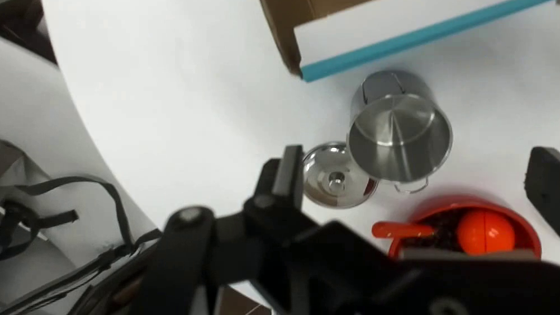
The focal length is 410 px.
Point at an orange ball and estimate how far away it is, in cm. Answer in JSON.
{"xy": [486, 231], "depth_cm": 42.4}
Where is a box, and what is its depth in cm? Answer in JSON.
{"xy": [426, 8], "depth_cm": 22.0}
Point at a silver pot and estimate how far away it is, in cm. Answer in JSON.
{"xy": [399, 130], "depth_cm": 43.3}
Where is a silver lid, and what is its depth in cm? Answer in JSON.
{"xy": [336, 184], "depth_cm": 46.8}
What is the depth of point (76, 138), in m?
0.67
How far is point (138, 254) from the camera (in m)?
0.74
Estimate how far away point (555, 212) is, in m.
0.14
